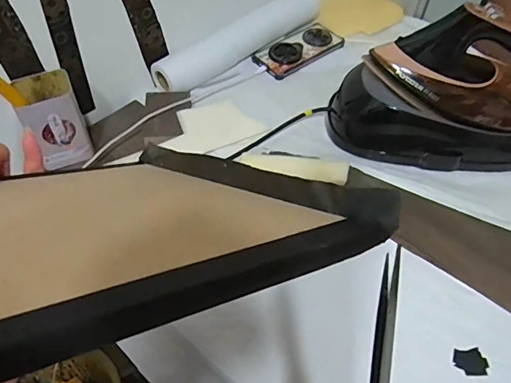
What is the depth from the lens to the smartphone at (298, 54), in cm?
79.3
